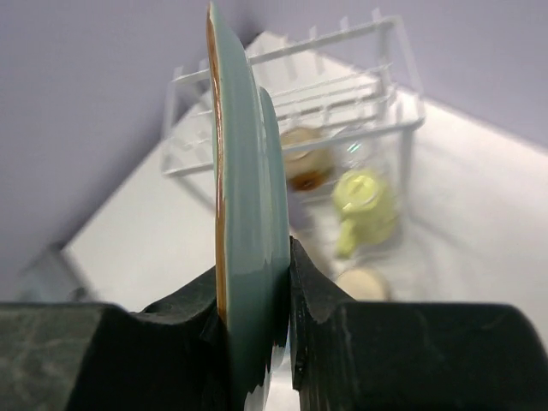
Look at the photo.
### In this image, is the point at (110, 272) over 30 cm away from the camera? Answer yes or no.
yes

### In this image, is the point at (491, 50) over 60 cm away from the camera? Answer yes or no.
no

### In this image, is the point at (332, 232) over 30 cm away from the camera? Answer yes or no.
yes

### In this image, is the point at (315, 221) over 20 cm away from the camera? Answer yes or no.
yes

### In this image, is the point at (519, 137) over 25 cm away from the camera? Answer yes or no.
yes

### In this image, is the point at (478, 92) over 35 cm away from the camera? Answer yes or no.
yes

